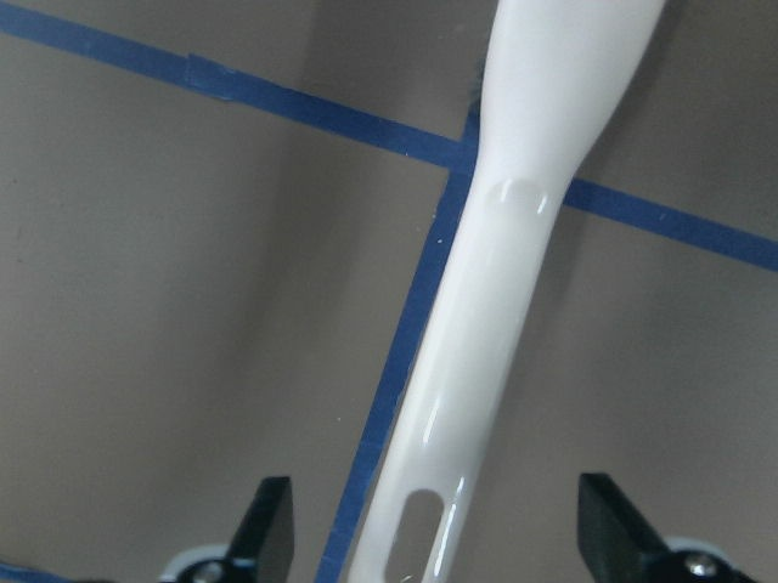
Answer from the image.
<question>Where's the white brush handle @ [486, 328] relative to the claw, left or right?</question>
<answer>right</answer>
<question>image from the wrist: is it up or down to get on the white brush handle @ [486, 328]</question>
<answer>up</answer>
